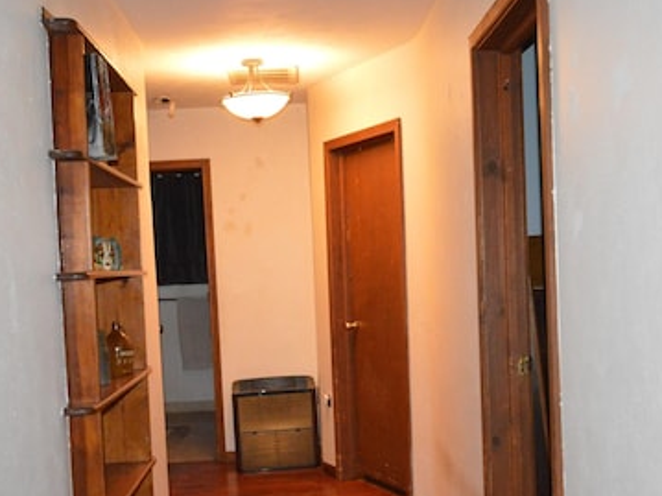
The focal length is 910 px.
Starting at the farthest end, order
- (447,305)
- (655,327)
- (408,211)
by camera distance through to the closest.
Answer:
(408,211), (447,305), (655,327)

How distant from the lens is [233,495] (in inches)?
204

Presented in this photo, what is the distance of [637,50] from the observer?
61.4 inches

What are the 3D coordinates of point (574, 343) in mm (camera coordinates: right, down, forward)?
(550, 216, 2022)

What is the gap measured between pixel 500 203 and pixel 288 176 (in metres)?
3.23

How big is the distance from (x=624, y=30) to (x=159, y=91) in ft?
13.8

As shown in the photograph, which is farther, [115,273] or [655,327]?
[115,273]

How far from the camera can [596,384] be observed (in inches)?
73.3

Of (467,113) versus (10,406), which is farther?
(467,113)

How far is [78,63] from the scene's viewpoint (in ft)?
8.47

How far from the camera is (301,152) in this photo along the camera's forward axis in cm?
610

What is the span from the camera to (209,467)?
593cm

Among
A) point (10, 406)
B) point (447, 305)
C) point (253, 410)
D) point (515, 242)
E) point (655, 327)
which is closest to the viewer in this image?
point (655, 327)

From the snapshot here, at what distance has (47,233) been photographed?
2.44m

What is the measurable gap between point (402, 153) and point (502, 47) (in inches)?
64.6

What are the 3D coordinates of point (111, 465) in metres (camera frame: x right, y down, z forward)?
(-0.79, 0.79, 3.29)

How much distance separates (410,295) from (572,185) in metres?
2.64

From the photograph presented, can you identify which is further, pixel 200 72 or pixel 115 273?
pixel 200 72

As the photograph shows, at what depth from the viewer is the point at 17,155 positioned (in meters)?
2.22

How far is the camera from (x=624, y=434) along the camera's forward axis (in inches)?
66.4

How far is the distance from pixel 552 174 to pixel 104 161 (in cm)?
155

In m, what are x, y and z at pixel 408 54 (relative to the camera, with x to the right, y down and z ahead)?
(0.38, -0.95, 4.51)
